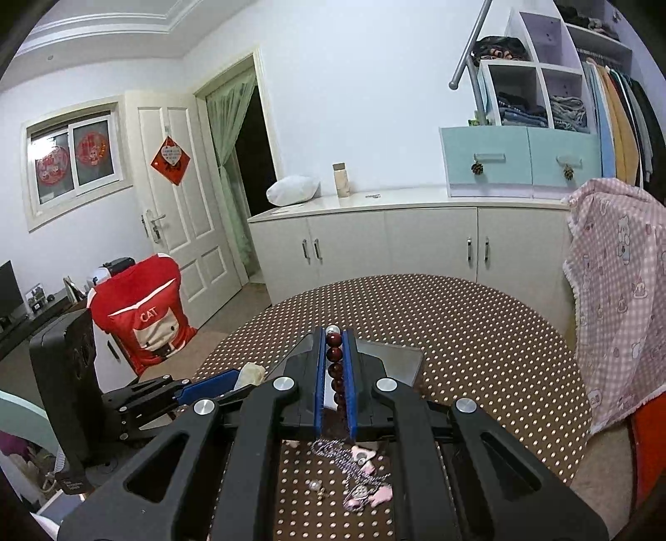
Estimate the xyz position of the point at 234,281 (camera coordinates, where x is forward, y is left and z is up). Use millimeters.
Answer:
(2345, 936, -94)

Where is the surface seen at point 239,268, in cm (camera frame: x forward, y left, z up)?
(242.4, 91.2, 3.1)

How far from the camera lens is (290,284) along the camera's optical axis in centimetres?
141.5

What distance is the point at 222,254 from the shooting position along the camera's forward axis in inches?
87.04

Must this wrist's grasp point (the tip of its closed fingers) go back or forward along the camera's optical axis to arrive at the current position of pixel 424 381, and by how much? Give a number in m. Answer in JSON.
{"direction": "forward", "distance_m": 0.147}

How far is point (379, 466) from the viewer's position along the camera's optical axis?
18.8 cm

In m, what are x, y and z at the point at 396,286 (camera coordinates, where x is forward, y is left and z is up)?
(0.506, -0.128, -0.030)

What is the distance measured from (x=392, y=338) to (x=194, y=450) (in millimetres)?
346

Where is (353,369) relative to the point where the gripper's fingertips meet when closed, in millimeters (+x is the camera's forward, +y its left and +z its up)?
(-41, -7, 1)

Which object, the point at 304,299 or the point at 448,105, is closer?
the point at 304,299

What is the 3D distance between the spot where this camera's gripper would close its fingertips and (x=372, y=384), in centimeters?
5.0

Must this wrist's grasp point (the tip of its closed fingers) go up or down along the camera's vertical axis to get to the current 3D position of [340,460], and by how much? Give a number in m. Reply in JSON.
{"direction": "down", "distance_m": 0.147}

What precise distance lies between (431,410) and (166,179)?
209.8 centimetres

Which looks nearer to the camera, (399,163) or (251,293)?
(399,163)

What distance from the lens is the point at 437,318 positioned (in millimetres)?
382

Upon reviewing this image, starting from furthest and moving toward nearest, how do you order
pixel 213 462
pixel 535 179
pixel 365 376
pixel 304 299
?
1. pixel 535 179
2. pixel 304 299
3. pixel 365 376
4. pixel 213 462

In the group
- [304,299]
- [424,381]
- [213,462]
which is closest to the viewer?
[213,462]

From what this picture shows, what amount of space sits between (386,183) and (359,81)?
2.074 feet

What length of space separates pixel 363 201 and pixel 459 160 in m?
0.487

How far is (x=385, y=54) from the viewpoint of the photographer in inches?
39.98

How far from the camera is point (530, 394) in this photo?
202 millimetres

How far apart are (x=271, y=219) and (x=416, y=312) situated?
3.381 feet

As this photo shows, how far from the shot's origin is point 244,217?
2.492m

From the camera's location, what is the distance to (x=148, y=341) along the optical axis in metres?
0.799

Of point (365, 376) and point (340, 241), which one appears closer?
point (365, 376)

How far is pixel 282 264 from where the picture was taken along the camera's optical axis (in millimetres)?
1374

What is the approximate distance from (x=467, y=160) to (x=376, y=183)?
0.637 metres
